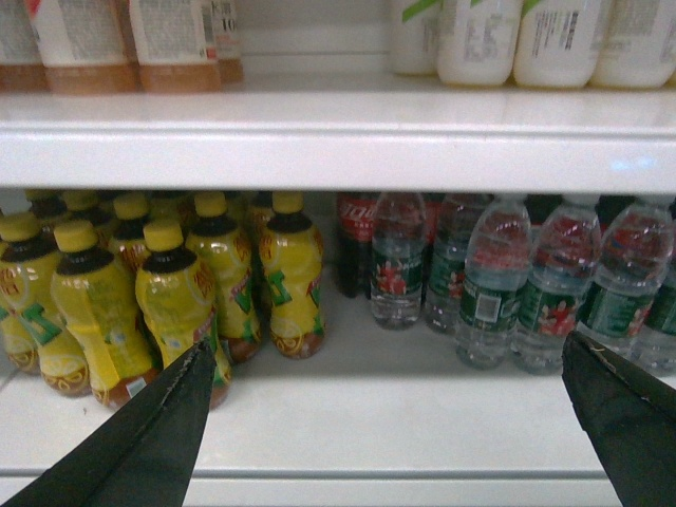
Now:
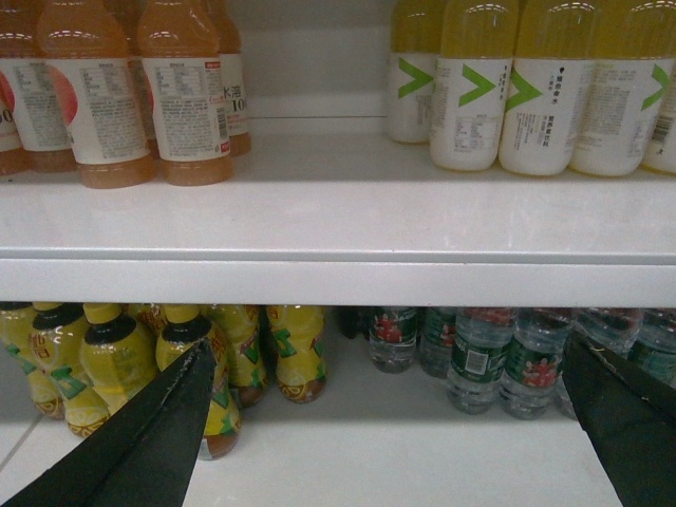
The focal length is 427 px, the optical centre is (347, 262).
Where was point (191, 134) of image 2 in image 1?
[173, 32]
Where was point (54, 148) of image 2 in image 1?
[23, 61]
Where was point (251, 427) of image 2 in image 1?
[243, 382]
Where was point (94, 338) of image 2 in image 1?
[67, 269]
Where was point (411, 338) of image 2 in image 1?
[416, 291]
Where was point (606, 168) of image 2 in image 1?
[635, 78]
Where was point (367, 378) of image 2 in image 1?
[368, 336]
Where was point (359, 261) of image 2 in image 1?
[361, 139]
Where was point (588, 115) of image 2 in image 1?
[616, 16]
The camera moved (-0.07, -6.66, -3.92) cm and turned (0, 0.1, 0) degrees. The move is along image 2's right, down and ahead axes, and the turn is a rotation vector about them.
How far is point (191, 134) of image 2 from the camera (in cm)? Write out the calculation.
Same point in image 1: (173, 32)
Lens distortion: small
With the camera's turn undone = (173, 32) rotated by (0, -0.1, 0) degrees = (172, 32)
Shift in y = 32 - 134 = -102 px
Pixels from centre = 32 - 262 = -230 px
Depth = (focal length * move down - pixels from centre * move ahead) / shift = (427 * (-6.66) - (-230) * (-3.92)) / (-102) = (-2843.82 - 901.6) / (-102) = -3745.42 / (-102) = 36.7 cm
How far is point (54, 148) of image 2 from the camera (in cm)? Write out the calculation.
Same point in image 1: (23, 61)
Lens distortion: small
With the camera's turn undone = (23, 61) rotated by (0, -0.1, 0) degrees = (22, 61)
Shift in y = 61 - 148 = -87 px
Pixels from centre = 61 - 262 = -201 px
Depth = (focal length * move down - pixels from centre * move ahead) / shift = (427 * (-6.66) - (-201) * (-3.92)) / (-87) = (-2843.82 - 787.92) / (-87) = -3631.74 / (-87) = 41.7 cm
